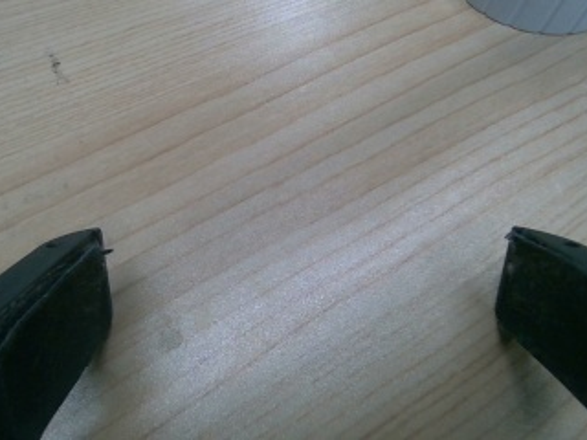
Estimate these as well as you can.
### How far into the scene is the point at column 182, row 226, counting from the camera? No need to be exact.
10 cm

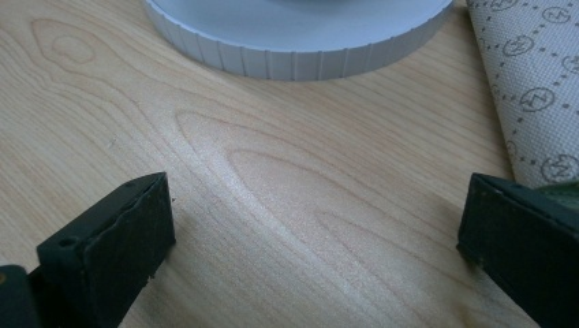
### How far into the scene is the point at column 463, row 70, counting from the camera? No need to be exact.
13 cm

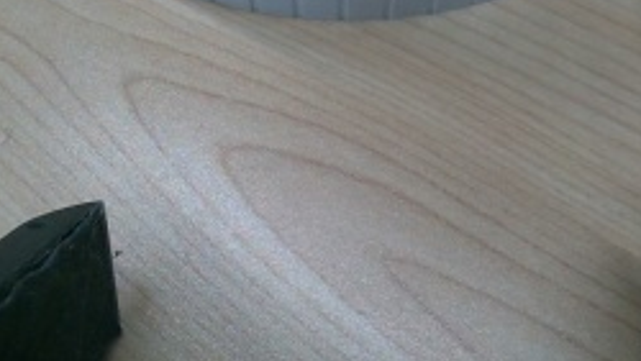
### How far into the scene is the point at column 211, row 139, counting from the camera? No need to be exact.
11 cm

